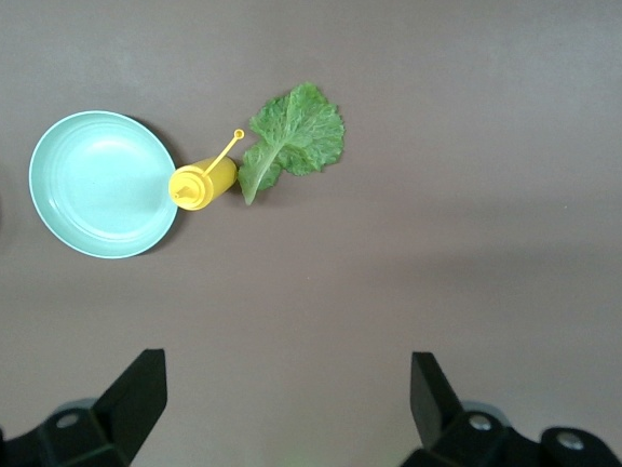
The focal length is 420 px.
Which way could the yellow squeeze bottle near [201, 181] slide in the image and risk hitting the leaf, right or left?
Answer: Right.
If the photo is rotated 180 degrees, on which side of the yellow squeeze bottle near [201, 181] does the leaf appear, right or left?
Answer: Left.
